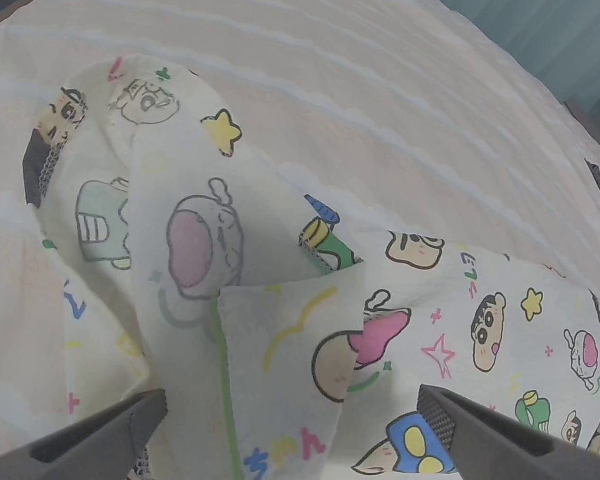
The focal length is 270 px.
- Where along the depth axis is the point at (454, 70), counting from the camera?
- 13.0 in
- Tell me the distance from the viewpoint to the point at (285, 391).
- 3.6 in
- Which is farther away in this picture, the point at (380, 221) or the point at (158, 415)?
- The point at (380, 221)
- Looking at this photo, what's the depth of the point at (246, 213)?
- 5.2 in
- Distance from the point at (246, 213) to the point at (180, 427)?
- 3.9 in
